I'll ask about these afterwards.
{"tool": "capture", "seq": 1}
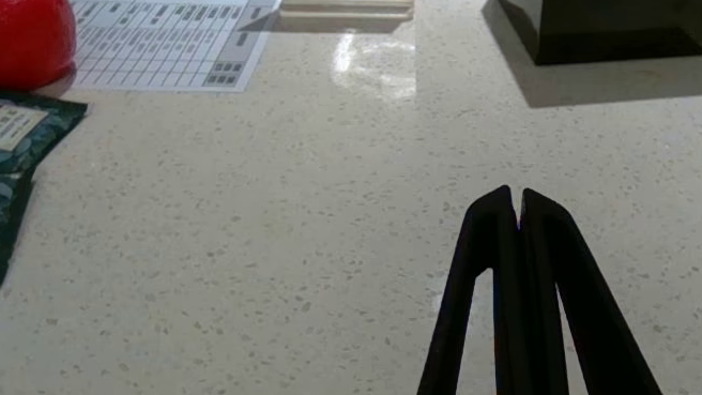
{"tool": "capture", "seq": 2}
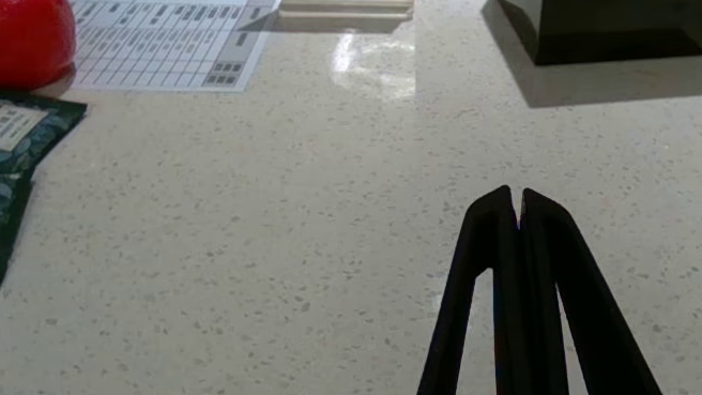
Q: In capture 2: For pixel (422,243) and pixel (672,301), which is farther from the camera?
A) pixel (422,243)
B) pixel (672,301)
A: A) pixel (422,243)
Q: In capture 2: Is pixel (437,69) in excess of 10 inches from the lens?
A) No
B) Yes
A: B) Yes
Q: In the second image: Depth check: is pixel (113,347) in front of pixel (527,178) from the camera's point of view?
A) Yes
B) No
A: A) Yes
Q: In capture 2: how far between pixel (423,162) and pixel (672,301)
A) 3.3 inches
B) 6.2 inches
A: B) 6.2 inches
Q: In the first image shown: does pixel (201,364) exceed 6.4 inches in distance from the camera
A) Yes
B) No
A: A) Yes
